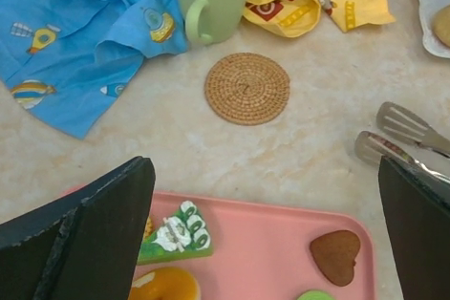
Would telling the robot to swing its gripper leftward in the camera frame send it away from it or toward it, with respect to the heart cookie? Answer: away from it
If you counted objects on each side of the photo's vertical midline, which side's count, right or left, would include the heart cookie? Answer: right
